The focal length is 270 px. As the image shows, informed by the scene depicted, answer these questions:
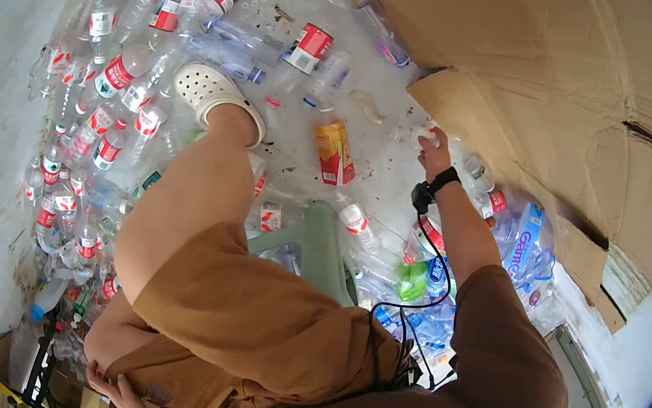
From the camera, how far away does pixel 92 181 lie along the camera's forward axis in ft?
1.695

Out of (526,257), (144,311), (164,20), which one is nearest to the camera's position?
(144,311)

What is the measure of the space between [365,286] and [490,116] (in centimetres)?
64.3

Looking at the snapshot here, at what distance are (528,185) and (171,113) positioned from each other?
0.953 metres

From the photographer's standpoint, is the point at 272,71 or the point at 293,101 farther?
the point at 293,101

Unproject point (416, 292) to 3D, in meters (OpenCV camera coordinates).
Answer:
(0.326, 0.322, 0.877)

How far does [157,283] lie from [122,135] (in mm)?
526

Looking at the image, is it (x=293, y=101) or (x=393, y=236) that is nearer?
(x=293, y=101)

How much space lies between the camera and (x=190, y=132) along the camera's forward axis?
52.5cm

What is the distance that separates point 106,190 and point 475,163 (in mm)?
1021

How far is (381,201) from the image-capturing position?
714mm

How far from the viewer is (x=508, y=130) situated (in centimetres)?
47.1

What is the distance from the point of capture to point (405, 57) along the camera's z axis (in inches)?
18.78

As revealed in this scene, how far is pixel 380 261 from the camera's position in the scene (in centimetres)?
81.5

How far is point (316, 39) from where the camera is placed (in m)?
0.419

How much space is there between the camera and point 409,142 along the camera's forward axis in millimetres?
623

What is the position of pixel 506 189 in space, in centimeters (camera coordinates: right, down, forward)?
(58.4, -3.3, 71.2)

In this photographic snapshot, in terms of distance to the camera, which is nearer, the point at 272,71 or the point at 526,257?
the point at 272,71

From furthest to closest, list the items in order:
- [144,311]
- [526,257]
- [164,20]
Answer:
[526,257]
[164,20]
[144,311]

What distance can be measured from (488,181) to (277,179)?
60.7 cm

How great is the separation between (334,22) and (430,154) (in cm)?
32.6

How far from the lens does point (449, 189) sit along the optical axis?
442 mm

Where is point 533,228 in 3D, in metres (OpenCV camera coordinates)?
(0.609, 0.087, 0.600)
